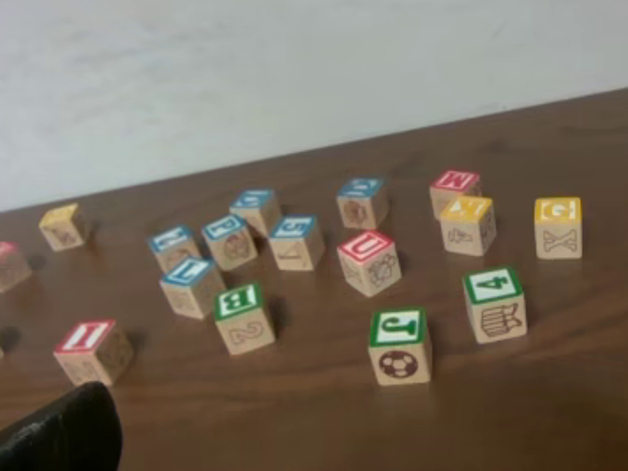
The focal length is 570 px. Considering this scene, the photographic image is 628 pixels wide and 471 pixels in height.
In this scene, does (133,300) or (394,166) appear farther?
(394,166)

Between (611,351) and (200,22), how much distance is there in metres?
0.475

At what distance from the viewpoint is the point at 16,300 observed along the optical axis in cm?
51.7

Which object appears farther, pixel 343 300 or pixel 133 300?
pixel 133 300

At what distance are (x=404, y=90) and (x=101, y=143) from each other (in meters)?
0.332

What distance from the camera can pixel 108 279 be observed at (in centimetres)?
50.8

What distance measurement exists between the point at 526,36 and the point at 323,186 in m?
0.257

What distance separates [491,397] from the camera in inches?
11.57

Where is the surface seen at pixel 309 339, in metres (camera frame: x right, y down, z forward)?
(-0.001, 0.067, 0.374)

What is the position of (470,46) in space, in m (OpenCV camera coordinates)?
(0.160, -0.193, 0.562)

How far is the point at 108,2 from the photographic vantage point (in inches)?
22.48

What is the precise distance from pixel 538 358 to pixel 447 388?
54 mm

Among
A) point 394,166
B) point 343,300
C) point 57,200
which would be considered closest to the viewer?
point 343,300

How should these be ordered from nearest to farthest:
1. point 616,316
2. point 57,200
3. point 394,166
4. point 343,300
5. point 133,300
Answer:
point 616,316 → point 343,300 → point 133,300 → point 394,166 → point 57,200

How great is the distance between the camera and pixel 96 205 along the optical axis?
0.649m

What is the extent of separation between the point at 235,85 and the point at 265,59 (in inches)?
1.70

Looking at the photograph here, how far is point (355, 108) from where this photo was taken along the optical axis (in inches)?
23.85

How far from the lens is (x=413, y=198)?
0.488 meters

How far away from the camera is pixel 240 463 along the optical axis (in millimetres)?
309

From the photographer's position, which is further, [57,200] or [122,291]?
[57,200]

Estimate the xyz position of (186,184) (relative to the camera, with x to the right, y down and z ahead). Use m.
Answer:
(-0.134, -0.056, 0.639)

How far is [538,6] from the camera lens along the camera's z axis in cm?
53.6

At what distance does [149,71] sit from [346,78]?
20.0 cm
